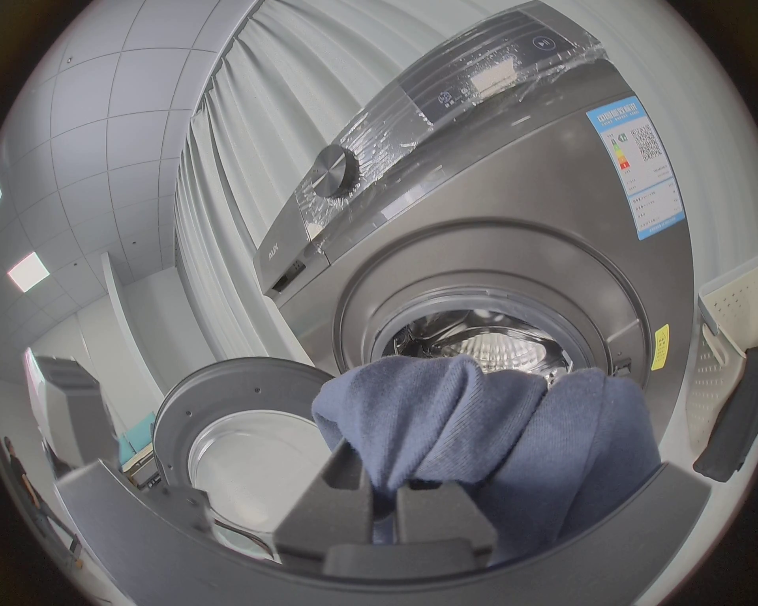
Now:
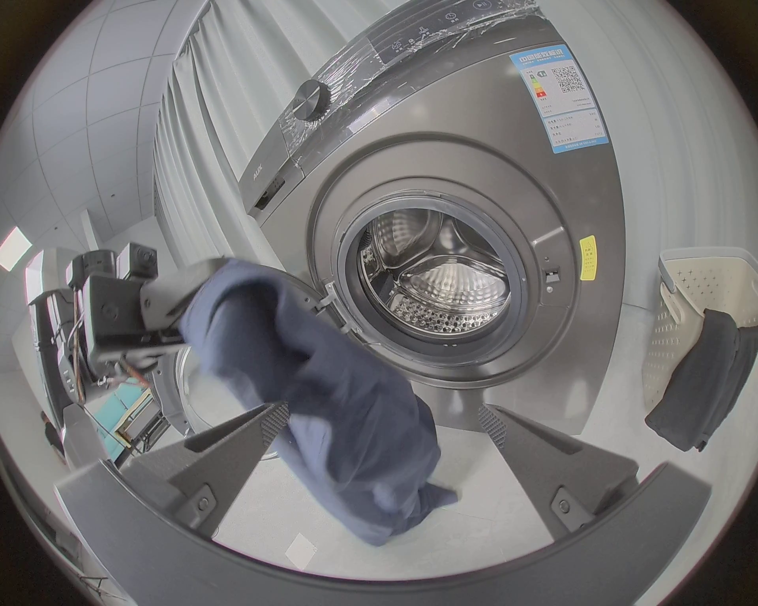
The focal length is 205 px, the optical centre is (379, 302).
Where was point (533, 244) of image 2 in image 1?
[607, 340]
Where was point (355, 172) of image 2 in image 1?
[393, 263]
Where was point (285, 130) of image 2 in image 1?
[303, 207]
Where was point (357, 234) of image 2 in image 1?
[396, 332]
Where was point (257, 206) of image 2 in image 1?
[275, 288]
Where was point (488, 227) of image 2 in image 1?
[560, 327]
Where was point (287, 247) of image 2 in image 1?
[311, 338]
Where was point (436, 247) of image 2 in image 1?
[471, 318]
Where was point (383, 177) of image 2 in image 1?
[430, 270]
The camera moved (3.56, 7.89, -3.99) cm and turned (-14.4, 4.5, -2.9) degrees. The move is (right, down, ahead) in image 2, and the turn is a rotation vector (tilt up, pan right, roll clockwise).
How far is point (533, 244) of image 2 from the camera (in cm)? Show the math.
Same point in image 1: (607, 340)
Lens distortion: too large to triangulate
Depth ≈ 20.2 cm
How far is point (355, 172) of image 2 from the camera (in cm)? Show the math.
Same point in image 1: (393, 263)
Lens distortion: too large to triangulate
Depth ≈ 25.4 cm
